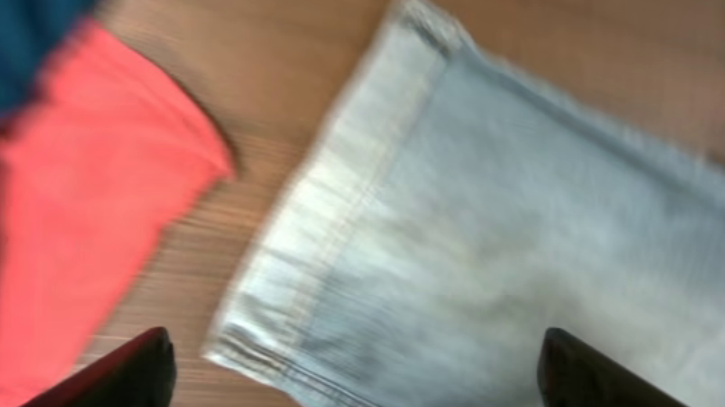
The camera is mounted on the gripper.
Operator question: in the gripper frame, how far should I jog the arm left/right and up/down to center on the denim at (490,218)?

right: 7.0 cm, then down: 4.7 cm

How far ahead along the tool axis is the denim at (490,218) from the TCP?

around 14.0 cm

